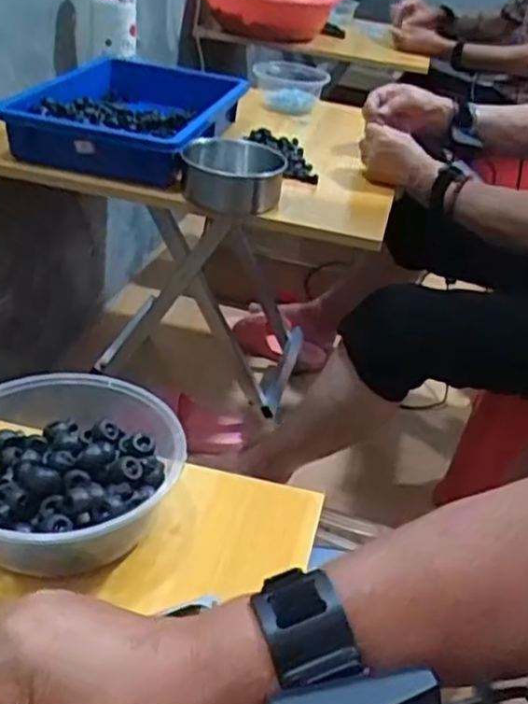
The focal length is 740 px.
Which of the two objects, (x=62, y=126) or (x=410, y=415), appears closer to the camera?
(x=62, y=126)

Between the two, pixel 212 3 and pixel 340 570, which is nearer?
pixel 340 570

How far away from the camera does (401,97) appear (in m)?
1.08

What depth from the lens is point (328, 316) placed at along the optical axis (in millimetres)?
1528

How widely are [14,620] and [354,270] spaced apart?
136.8cm

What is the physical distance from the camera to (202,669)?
11.95 inches

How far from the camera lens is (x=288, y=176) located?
100.8 cm

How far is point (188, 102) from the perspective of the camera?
1189 mm

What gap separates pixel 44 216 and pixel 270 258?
1.756 feet

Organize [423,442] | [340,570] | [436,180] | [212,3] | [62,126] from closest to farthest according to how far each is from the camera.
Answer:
[340,570], [62,126], [436,180], [423,442], [212,3]

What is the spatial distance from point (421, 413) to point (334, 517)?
2.006 ft

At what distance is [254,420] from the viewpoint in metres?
1.31

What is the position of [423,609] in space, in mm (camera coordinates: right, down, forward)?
(69, 111, 314)

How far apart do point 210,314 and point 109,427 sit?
0.78 meters

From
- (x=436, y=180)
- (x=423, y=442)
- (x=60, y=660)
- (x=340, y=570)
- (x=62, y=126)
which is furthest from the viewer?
(x=423, y=442)

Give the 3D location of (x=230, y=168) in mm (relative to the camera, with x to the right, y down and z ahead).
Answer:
(-39, -217, 880)

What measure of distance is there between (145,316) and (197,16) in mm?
729

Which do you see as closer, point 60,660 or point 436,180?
point 60,660

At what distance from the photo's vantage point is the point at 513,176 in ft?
4.84

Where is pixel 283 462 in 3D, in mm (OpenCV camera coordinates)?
(30, 170, 1126)

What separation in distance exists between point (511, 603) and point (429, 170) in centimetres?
79.4

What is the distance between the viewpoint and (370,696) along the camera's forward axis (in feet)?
0.92

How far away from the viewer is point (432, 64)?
185.1 centimetres
